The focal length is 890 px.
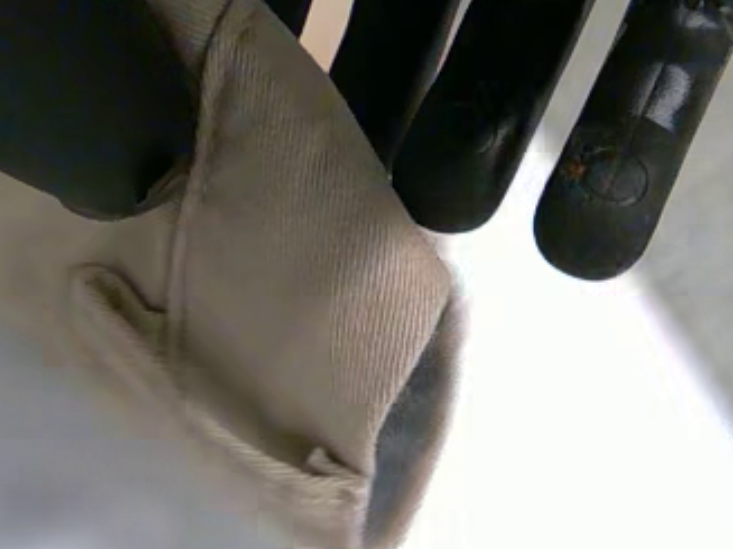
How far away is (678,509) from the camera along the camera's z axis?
0.427 metres

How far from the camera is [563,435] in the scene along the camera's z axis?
0.363 m

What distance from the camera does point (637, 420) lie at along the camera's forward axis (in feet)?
1.472

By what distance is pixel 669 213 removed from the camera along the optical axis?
23.86 inches

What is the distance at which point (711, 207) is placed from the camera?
0.594 meters

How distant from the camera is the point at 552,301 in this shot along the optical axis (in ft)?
1.462

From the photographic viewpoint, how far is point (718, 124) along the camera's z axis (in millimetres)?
581

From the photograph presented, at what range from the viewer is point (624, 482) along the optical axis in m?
0.390

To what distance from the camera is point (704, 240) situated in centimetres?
59.9
